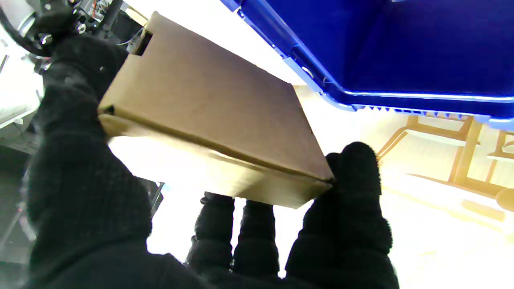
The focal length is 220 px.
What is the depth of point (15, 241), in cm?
273.8
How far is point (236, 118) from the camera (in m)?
0.098
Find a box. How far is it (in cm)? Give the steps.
Position in the image: (206, 114)
Edge pixels: (115, 77), (325, 190)
Apparent size = sqrt((325 - 115)^2 + (190 - 77)^2) = 238 px
True size: about 9.8 cm
Depth = focal length * true size / apparent size = 220 * 9.8 / 238 = 9.1 cm
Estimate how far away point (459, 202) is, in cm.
43.3
